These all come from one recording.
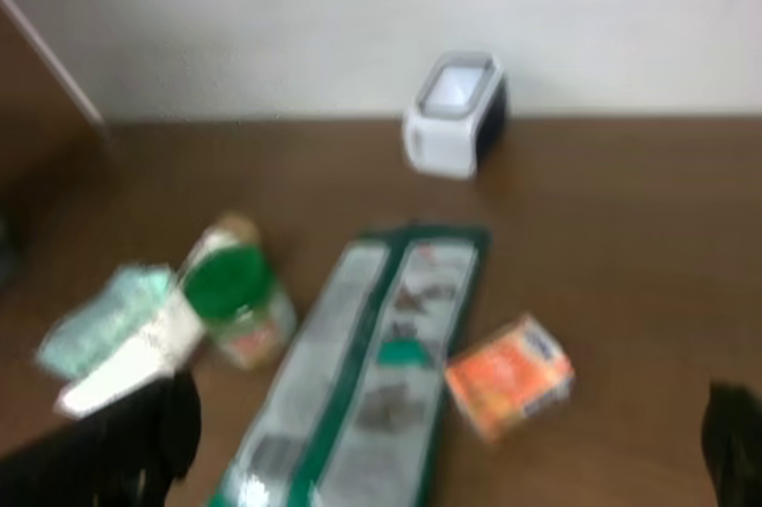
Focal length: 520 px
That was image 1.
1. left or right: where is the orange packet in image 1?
right
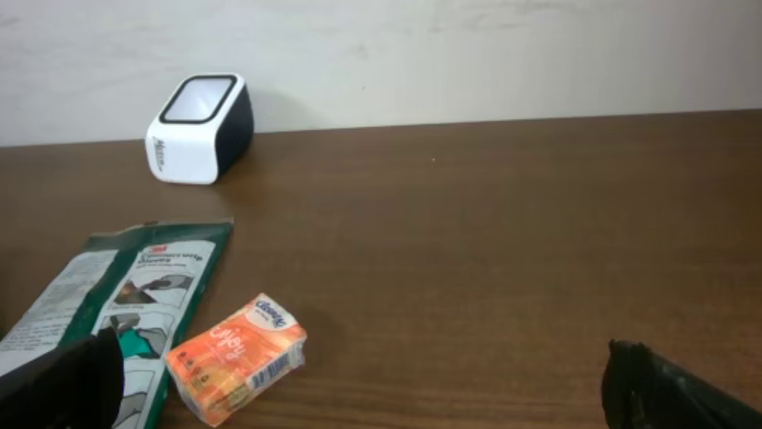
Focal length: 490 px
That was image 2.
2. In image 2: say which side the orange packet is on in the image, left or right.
left
